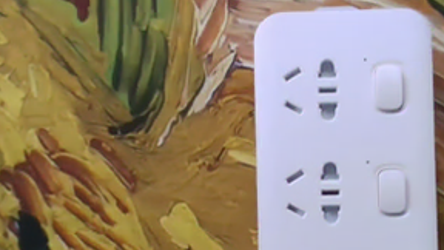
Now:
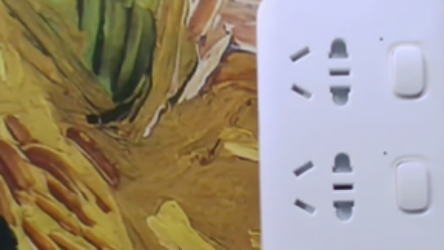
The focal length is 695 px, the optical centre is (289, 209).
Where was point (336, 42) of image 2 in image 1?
[325, 62]
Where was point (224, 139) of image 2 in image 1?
[228, 147]
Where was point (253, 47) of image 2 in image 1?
[252, 65]
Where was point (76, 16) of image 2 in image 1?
[98, 38]
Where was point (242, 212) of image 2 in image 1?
[244, 213]
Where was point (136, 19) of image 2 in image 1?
[150, 40]
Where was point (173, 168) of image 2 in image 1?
[183, 174]
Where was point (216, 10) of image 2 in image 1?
[221, 30]
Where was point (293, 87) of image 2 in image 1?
[286, 103]
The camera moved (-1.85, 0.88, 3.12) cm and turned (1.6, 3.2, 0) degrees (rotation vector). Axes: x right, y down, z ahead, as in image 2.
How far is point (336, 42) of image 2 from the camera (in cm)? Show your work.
Same point in image 1: (325, 62)
Lens distortion: small
With the camera's turn undone = (325, 62) rotated by (-1.6, -3.2, 0) degrees = (286, 82)
Shift in x = 286 - 336 = -50 px
Pixels from centre = 286 - 289 = -3 px
Depth = (focal length * move right - pixels from centre * move ahead) / shift = (695 * (-1.85) - (-3) * 3.12) / (-50) = (-1285.75 - (-9.36)) / (-50) = -1276.39 / (-50) = 25.5 cm
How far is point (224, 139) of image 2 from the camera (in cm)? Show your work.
Same point in image 1: (228, 147)
Lens distortion: small
With the camera's turn undone = (228, 147) rotated by (-1.6, -3.2, 0) degrees = (189, 166)
Shift in x = 189 - 224 = -35 px
Pixels from centre = 189 - 289 = -100 px
Depth = (focal length * move right - pixels from centre * move ahead) / shift = (695 * (-1.85) - (-100) * 3.12) / (-35) = (-1285.75 - (-312)) / (-35) = -973.75 / (-35) = 27.8 cm
